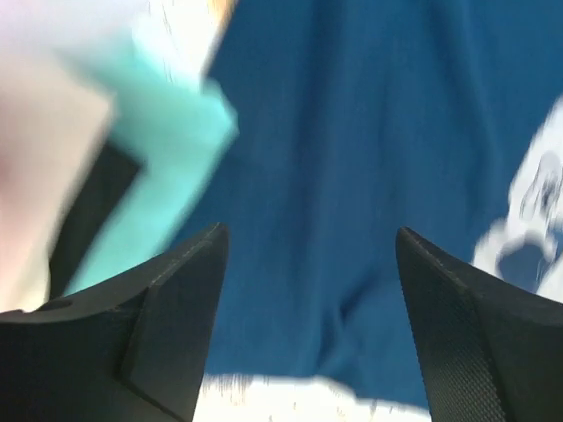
### quick check: the slate-blue t-shirt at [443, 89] left or right of the tool tip
right

### Along the gripper's forward direction, how far do the fingertips have left to the slate-blue t-shirt? Roughly is fine. Say it as you would aloud.
one hundred forty-two millimetres

